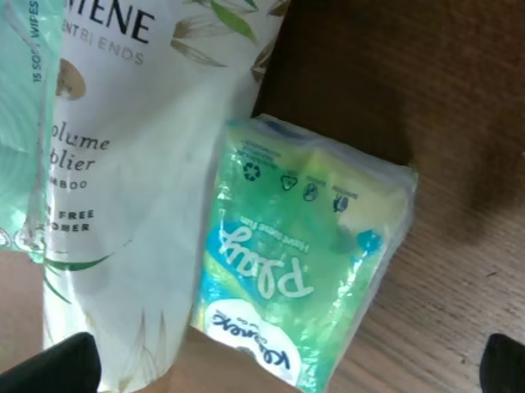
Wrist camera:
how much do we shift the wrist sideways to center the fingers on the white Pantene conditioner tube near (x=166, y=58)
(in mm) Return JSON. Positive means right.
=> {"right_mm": -25}
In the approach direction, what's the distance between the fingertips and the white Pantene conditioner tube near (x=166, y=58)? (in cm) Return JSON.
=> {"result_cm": 2}
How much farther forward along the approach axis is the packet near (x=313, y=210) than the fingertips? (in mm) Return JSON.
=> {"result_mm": 15}
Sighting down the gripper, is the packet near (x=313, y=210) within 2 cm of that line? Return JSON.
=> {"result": false}
